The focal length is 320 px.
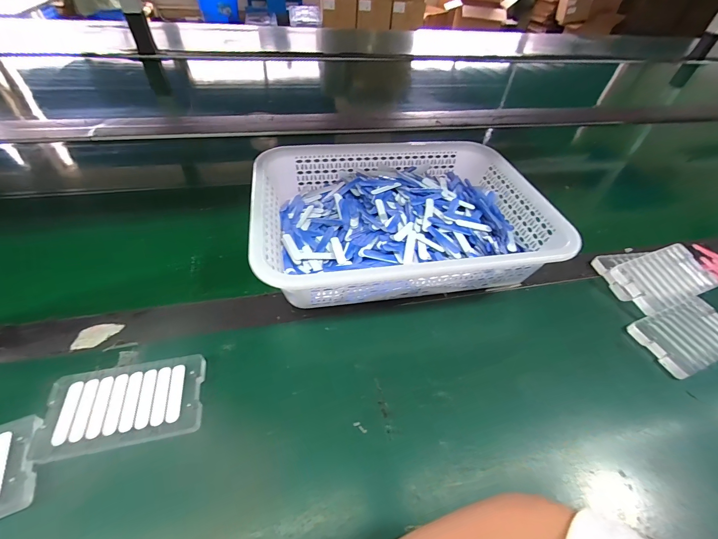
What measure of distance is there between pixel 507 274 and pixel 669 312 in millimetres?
192

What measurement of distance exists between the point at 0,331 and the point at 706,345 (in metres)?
0.732

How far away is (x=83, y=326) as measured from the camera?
1.082 ft

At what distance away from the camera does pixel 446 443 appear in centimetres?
28.5

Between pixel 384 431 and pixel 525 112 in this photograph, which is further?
pixel 525 112

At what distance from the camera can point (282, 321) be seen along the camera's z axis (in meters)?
0.356

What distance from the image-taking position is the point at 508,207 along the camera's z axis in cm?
45.0

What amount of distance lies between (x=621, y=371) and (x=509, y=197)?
0.246 meters

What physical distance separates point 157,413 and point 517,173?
497 mm

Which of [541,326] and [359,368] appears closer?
[359,368]

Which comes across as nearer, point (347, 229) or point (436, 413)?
point (436, 413)

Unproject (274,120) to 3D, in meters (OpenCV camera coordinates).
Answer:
(-0.180, -0.316, 0.679)

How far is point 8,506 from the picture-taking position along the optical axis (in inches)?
9.23

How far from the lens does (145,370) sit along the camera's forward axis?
298mm

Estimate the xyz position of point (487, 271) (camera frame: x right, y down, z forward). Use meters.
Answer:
(0.143, 0.002, 0.358)

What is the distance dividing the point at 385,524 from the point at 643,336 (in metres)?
0.336

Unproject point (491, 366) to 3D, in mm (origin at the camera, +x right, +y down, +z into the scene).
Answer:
(146, 107, 352)

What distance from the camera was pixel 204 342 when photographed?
0.328 m

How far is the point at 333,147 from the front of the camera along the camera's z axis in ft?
1.547

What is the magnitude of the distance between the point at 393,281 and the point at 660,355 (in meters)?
0.296

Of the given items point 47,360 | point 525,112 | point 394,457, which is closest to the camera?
point 394,457

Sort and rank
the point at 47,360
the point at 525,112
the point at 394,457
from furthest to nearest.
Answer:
the point at 525,112 → the point at 47,360 → the point at 394,457

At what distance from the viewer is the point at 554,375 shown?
0.345m
